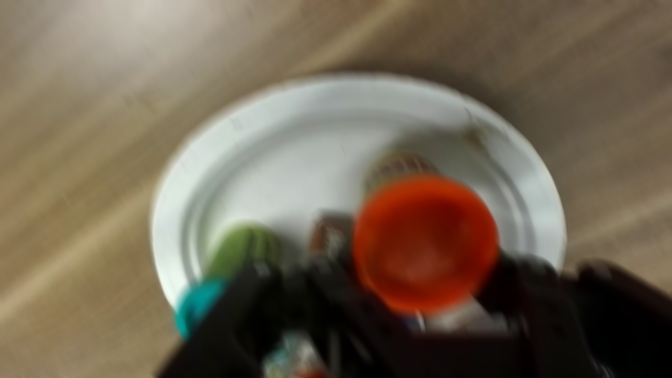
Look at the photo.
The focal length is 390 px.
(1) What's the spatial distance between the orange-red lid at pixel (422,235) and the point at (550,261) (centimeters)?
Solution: 10.4 cm
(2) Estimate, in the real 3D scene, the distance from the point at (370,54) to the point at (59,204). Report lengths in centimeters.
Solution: 19.4 cm
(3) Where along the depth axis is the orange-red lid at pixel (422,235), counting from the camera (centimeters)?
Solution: 14.2 cm
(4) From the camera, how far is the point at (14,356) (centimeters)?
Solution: 30.2 cm
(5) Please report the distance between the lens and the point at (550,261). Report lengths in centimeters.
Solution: 20.3 cm
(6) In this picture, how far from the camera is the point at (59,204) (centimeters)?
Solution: 22.1 cm
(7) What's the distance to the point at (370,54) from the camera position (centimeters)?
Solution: 16.9 cm
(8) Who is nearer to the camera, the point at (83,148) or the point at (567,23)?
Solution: the point at (567,23)
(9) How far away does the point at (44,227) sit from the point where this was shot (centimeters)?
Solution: 23.1 cm
